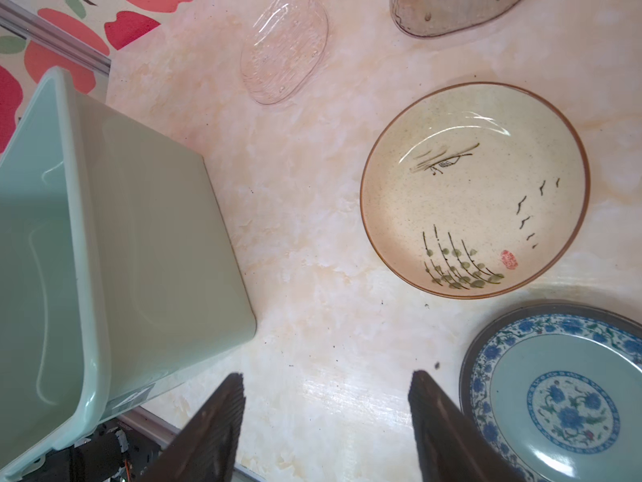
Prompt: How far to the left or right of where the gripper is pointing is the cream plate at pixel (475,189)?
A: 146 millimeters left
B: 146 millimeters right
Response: B

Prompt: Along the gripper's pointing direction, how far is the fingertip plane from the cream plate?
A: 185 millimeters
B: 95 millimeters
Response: A

